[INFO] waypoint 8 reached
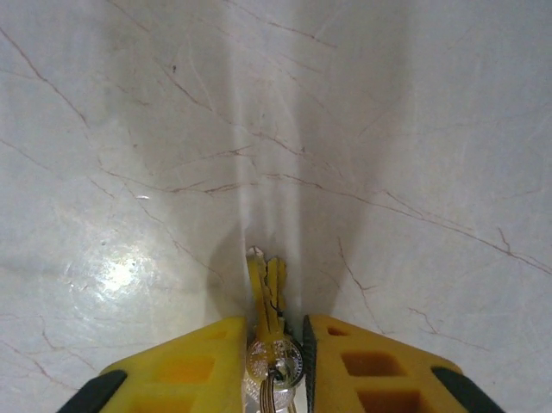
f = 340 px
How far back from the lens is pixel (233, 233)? Pixel (233, 233) lies at roughly 0.089 meters from the camera.
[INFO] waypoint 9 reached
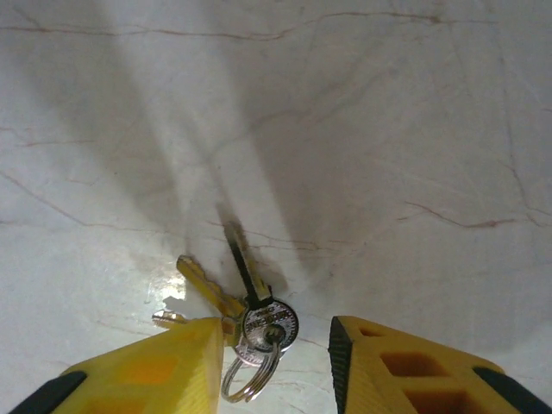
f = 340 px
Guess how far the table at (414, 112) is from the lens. The table at (414, 112) lies at roughly 0.084 meters from the camera.
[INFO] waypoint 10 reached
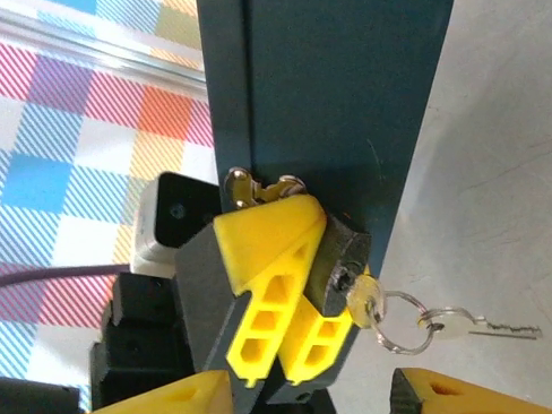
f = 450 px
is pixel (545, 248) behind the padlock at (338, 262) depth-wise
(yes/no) Yes
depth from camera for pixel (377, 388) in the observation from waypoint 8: The depth of pixel (377, 388) in the observation from waypoint 8 is 0.058 meters.
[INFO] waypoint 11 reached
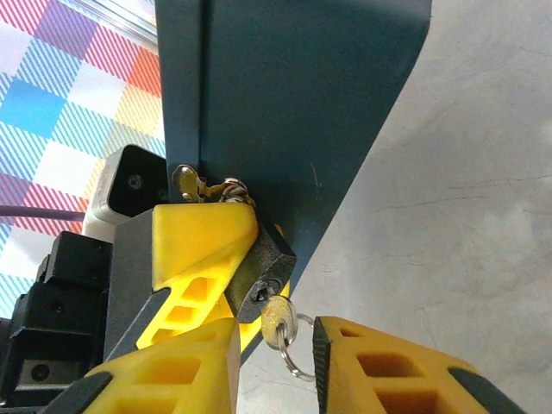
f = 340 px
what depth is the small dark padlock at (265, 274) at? Relative to the camera, the small dark padlock at (265, 274) sits at a depth of 0.109 meters.
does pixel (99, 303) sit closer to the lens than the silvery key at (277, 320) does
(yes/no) No
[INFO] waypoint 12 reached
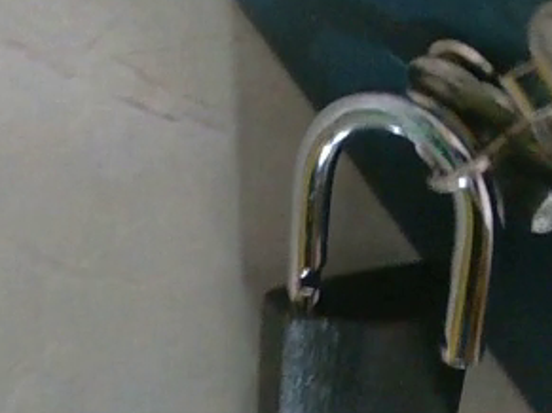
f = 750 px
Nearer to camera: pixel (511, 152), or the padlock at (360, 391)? Measured from the camera, the closer of pixel (511, 152) and the padlock at (360, 391) is pixel (511, 152).
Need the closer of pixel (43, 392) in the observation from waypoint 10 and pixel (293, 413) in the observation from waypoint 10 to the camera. Comparing pixel (43, 392) in the observation from waypoint 10 and pixel (293, 413) in the observation from waypoint 10, the smaller distance from the camera belongs to pixel (293, 413) in the observation from waypoint 10.
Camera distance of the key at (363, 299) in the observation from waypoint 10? The key at (363, 299) in the observation from waypoint 10 sits 0.140 meters from the camera.
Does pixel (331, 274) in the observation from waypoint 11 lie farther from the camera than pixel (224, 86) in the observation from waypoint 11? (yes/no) Yes
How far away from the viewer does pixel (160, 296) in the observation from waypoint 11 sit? Pixel (160, 296) in the observation from waypoint 11 appears at a camera distance of 0.100 meters.
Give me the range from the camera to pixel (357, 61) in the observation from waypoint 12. The camera's distance to pixel (357, 61) in the observation from waypoint 12 comes out to 0.096 meters.
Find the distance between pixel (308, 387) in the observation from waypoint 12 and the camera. The camera sees pixel (308, 387) in the observation from waypoint 12 at a depth of 0.100 meters.
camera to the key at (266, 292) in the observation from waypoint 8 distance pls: The z-distance from the camera to the key at (266, 292) in the observation from waypoint 8 is 0.090 meters.
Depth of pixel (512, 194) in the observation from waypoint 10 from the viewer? The distance between the lens and pixel (512, 194) in the observation from waypoint 10 is 0.211 meters.
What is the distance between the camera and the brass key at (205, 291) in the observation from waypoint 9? Measured from the camera, the brass key at (205, 291) in the observation from waypoint 9 is 0.098 meters away.
